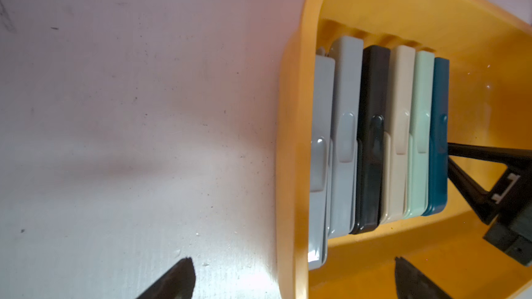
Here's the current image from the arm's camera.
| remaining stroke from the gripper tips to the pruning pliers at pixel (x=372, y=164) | 0.080 m. |
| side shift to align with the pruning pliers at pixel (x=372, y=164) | Right by 0.064 m. |
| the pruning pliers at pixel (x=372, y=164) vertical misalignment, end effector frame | Up by 0.007 m. |
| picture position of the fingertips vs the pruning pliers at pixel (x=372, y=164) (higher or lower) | Lower. |
